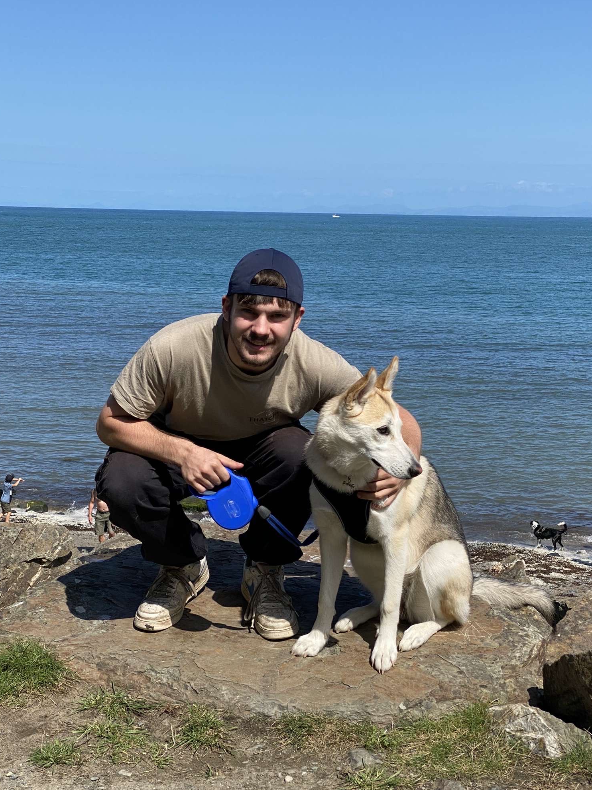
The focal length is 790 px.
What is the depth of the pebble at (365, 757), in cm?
370.9
